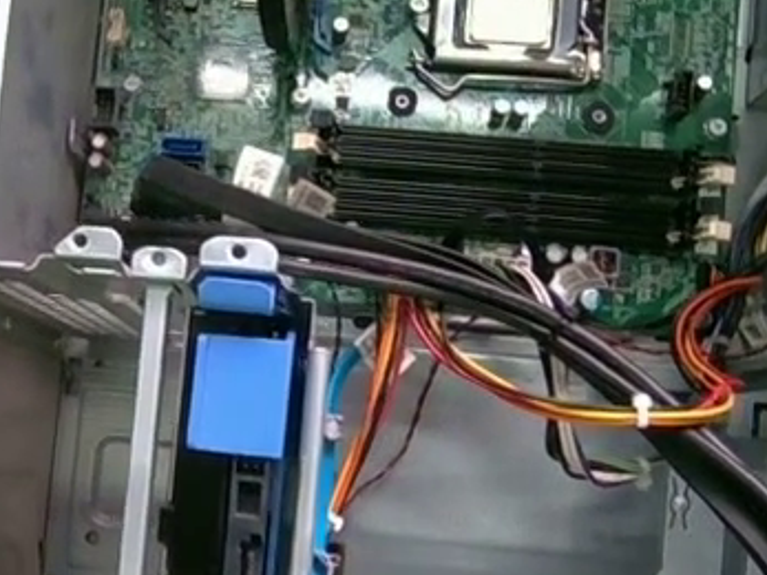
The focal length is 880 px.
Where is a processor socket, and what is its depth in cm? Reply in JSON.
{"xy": [502, 18], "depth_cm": 33.1}
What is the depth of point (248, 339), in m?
0.20
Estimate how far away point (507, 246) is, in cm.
32.5
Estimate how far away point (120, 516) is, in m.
0.35
